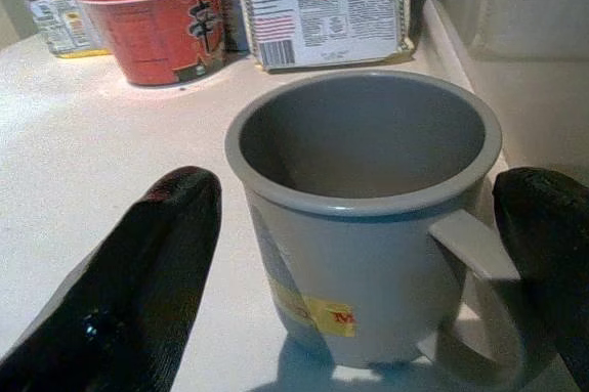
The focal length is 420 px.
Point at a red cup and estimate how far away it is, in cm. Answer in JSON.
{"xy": [162, 34], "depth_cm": 34.6}
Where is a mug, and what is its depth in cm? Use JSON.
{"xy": [361, 238], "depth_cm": 10.2}
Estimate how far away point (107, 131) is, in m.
0.313
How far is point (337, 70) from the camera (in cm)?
36.1
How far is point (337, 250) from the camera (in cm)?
10.6
